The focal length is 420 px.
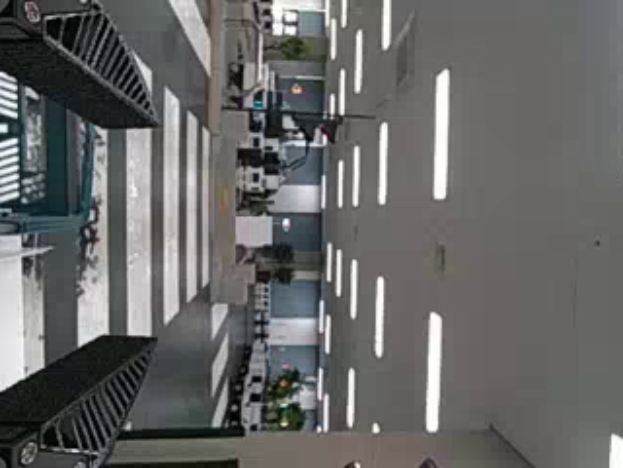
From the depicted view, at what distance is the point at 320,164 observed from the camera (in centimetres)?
1277.6

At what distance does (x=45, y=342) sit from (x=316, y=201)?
11.11 metres

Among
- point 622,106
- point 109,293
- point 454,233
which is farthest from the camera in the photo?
point 454,233

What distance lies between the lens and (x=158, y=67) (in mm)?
3657

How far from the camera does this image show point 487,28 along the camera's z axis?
131.66 inches

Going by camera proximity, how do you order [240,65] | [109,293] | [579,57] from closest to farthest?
[579,57], [109,293], [240,65]

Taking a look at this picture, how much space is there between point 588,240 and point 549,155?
0.61 metres

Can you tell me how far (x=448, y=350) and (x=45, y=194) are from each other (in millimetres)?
4030

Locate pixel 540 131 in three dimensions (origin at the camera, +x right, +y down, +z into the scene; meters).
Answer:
(1.423, -0.638, 2.628)

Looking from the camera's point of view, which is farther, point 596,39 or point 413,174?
point 413,174

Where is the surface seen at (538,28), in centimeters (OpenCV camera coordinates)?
(144.0, -130.8, 267.2)

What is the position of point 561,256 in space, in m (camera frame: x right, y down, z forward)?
(1.426, 0.128, 2.413)

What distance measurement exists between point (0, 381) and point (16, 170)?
0.978ft

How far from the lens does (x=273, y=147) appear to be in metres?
9.78

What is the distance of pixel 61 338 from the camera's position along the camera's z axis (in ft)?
6.90

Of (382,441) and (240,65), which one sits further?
(240,65)

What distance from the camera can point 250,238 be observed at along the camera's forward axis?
8.82 m

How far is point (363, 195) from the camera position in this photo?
795.6 centimetres

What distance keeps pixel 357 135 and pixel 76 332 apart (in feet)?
23.44

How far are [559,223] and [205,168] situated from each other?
4639 millimetres

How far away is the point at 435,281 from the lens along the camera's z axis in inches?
170.81

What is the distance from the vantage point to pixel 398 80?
5663mm

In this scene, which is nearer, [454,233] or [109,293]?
[109,293]
